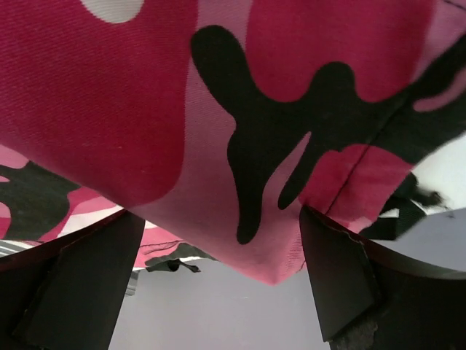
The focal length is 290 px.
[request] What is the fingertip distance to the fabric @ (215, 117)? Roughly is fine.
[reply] 0.06 m.
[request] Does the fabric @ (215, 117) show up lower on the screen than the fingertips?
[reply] No.
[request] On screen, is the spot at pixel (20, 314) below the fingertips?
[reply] Yes.
